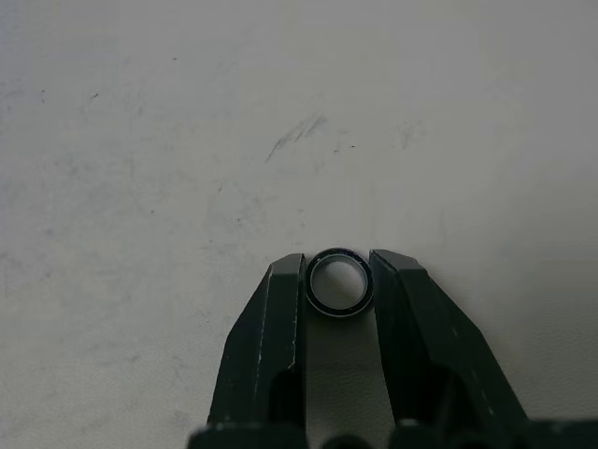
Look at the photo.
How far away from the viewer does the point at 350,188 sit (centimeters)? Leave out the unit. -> 11.8
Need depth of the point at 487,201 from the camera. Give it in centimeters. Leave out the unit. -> 11.4
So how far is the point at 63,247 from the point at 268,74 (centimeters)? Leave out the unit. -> 9.1
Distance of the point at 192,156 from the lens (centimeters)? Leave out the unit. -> 12.5
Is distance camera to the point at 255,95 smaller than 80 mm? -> No.
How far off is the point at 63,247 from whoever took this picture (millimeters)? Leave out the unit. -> 115
